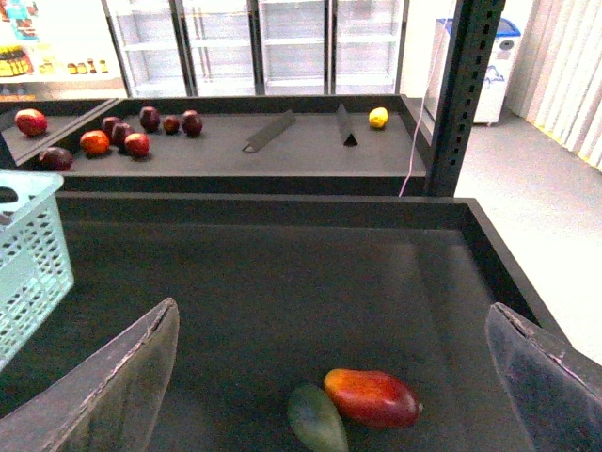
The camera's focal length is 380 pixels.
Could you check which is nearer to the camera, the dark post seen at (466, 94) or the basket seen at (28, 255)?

the basket

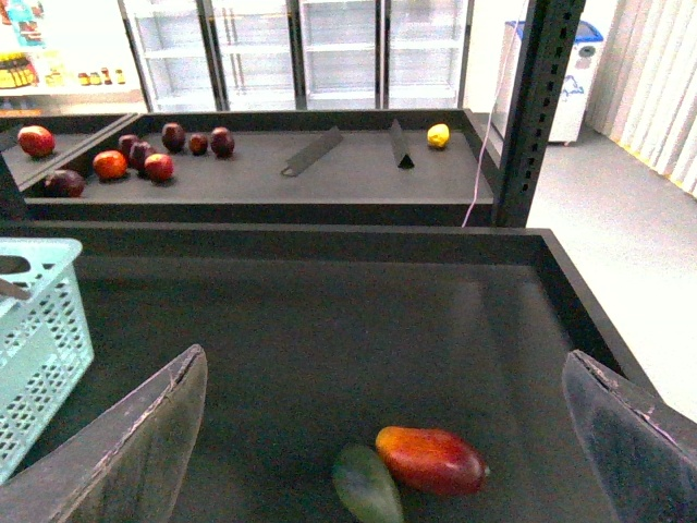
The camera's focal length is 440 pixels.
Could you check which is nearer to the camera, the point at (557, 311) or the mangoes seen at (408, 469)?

the mangoes seen at (408, 469)

